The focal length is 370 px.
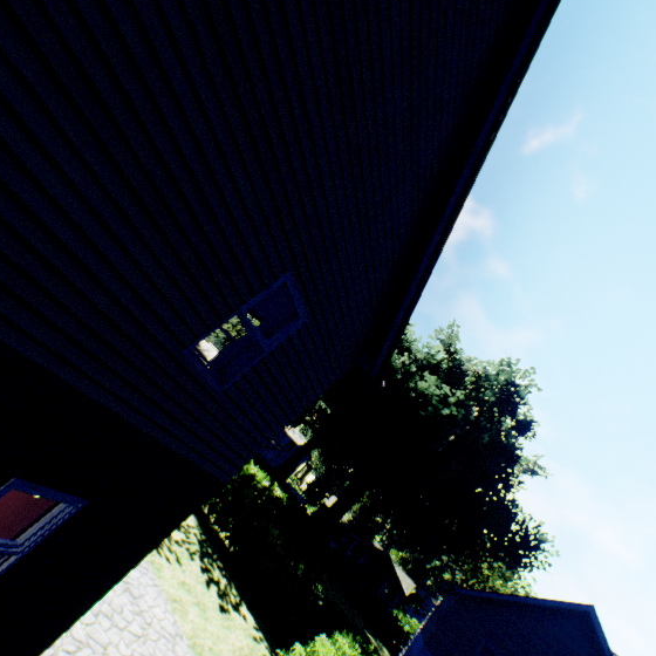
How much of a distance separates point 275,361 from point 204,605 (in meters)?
10.3

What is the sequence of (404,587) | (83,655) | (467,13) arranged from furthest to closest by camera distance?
1. (404,587)
2. (83,655)
3. (467,13)

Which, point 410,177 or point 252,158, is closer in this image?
point 252,158

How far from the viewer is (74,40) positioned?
2.43 metres

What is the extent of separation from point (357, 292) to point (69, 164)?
164 inches

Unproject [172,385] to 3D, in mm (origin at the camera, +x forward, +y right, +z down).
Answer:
(4514, -1827, 685)

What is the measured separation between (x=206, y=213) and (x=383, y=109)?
2.48 m

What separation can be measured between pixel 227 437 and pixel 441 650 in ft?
74.1

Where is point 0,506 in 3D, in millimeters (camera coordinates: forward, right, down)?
(6849, -5746, 3142)

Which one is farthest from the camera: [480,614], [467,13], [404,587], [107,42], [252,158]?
[404,587]

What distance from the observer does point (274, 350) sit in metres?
5.48

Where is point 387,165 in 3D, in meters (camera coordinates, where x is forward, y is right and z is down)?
(5.00, 0.80, -2.17)

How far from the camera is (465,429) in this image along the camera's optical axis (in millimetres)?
25990

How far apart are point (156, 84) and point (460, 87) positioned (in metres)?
4.19

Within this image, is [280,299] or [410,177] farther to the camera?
[280,299]

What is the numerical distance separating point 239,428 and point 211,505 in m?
15.0

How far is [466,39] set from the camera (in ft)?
15.5

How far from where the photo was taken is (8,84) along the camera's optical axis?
2.35 m

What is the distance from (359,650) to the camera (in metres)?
12.9

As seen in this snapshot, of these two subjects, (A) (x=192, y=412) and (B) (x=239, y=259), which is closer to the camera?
(B) (x=239, y=259)

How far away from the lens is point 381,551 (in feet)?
202

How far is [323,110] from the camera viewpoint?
3.90 meters

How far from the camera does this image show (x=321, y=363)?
657cm
